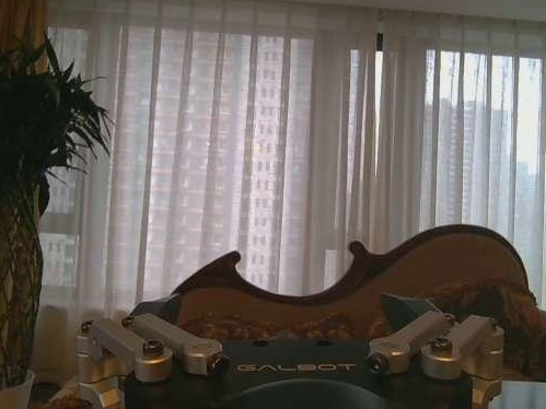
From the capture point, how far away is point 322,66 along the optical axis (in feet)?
8.596

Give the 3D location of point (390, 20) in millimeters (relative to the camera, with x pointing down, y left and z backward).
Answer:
(-1151, -729, -2693)

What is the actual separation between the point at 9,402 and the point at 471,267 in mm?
1983

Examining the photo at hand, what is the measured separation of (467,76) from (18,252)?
2.663 m

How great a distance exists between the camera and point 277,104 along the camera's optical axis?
2.586 meters

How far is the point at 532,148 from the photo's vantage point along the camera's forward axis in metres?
2.716

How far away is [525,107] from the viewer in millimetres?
2727

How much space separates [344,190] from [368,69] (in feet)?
2.504

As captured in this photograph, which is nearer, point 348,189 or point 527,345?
point 527,345

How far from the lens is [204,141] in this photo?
2.540m

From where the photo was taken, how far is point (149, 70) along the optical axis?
2.534 m

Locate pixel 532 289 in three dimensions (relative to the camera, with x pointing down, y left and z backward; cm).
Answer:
(51.2, -156.6, -263.5)

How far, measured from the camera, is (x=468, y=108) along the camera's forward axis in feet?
8.873

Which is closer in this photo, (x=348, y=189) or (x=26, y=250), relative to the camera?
(x=26, y=250)

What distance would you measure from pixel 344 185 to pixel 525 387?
6.478 feet

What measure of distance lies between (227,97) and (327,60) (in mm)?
654

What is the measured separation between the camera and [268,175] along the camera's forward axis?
100.95 inches

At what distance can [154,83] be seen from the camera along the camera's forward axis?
2522 millimetres

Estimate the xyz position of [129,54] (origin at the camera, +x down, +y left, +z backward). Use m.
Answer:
(-0.897, 0.852, -2.529)

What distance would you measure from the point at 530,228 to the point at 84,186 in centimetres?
270.2

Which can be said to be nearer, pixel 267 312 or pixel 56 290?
pixel 267 312
